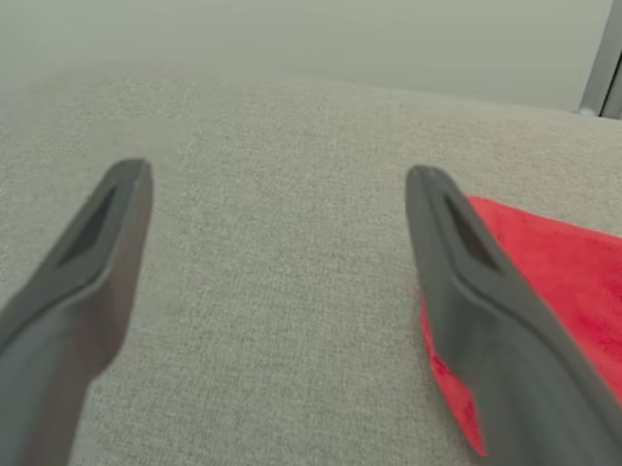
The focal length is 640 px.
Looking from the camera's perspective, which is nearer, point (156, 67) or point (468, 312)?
point (468, 312)

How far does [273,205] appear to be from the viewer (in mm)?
378

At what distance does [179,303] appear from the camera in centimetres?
30.9

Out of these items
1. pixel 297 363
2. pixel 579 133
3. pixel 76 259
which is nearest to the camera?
pixel 76 259

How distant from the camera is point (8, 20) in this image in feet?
3.051

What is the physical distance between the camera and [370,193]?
0.400 metres

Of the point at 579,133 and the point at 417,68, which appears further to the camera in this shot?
the point at 417,68

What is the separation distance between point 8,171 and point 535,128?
39.1 centimetres

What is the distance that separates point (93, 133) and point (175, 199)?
10.9cm

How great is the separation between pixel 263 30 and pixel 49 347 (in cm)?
89.6

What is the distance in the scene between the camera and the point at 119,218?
90 mm

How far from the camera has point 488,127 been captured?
1.642 feet

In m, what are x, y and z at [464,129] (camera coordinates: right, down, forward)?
(0.116, -0.079, 0.491)

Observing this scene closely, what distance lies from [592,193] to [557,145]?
7.2 centimetres

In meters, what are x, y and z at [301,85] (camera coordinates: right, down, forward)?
(-0.008, -0.127, 0.541)

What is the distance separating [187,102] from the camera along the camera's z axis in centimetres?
48.9

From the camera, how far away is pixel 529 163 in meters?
0.455

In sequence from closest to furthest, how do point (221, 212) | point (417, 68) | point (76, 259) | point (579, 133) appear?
point (76, 259), point (221, 212), point (579, 133), point (417, 68)

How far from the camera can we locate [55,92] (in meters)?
0.501

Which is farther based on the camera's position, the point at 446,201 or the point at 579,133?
the point at 579,133

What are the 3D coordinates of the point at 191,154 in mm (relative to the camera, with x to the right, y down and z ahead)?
(-80, -52, 420)

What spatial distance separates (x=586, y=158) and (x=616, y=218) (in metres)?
0.085

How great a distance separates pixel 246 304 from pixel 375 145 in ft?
0.619
